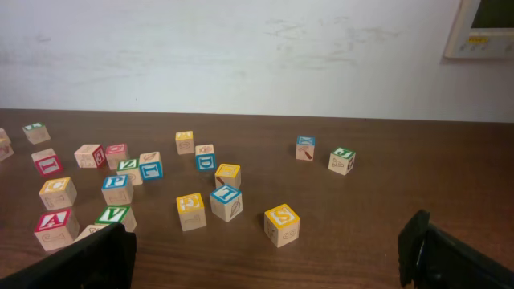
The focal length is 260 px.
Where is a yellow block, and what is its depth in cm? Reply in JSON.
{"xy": [283, 216], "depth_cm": 30.1}
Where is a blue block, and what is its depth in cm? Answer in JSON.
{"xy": [150, 168], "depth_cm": 40.9}
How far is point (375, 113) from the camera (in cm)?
62.3
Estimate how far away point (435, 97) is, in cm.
59.4
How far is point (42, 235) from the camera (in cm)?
28.8
